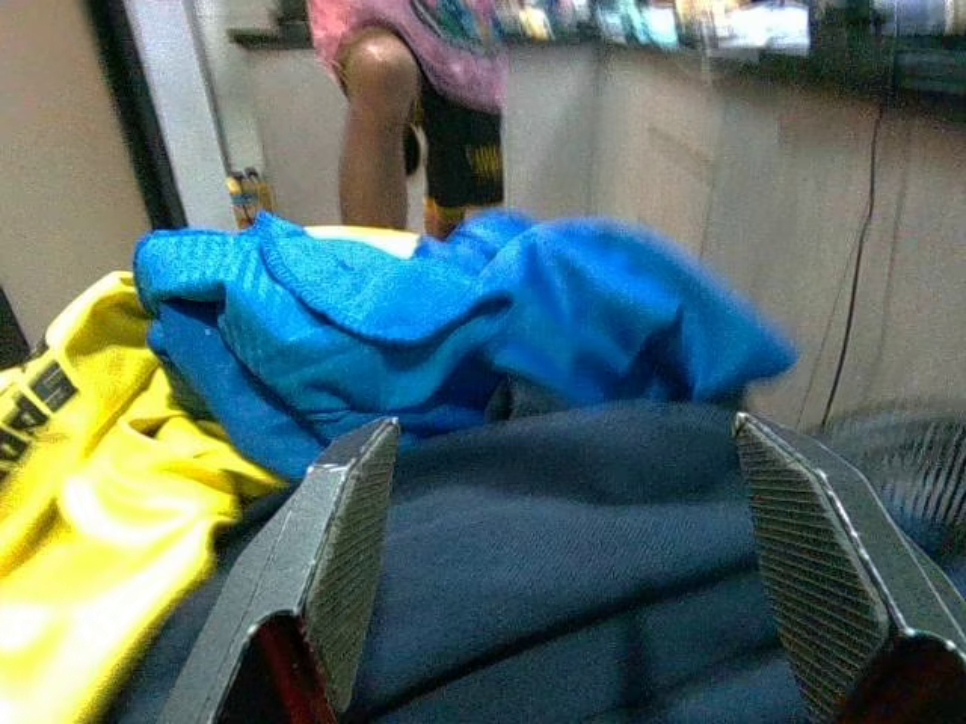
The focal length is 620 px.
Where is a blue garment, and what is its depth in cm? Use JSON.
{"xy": [394, 317], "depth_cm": 20.9}
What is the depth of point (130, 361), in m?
0.247
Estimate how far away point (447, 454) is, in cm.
20.0
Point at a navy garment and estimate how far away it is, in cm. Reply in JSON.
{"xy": [602, 557], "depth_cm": 16.0}
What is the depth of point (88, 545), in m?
0.194
